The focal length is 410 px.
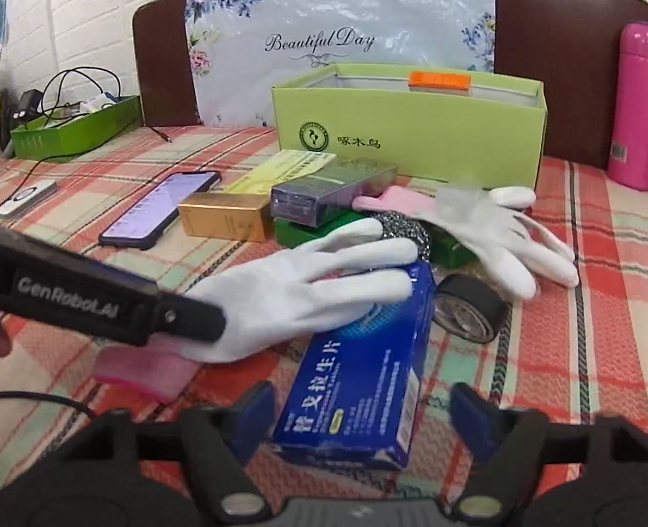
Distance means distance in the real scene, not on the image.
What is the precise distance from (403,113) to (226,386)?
0.289m

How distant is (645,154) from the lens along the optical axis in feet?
1.107

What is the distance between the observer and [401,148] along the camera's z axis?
1.258ft

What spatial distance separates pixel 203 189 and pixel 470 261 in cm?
28.0

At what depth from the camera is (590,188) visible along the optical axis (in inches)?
13.97

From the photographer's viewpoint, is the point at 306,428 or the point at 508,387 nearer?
the point at 306,428

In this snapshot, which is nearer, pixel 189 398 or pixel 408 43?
pixel 189 398

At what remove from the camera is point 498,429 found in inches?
3.35

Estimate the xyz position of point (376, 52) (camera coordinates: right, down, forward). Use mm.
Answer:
(64, -284, 489)

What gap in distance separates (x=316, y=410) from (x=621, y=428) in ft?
0.364

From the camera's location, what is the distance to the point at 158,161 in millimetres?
517

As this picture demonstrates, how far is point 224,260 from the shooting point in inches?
11.88

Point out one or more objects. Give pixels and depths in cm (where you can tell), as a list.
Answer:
- blue medicine box (360, 373): 16.4 cm
- steel scourer (403, 228)
- tape roll (469, 313): 21.1 cm

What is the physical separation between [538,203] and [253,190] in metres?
0.263

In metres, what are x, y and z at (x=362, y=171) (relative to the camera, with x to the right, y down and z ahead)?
(0.031, -0.075, 0.325)

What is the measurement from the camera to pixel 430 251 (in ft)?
0.804

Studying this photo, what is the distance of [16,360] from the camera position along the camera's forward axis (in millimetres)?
222

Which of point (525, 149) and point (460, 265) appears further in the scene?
point (525, 149)
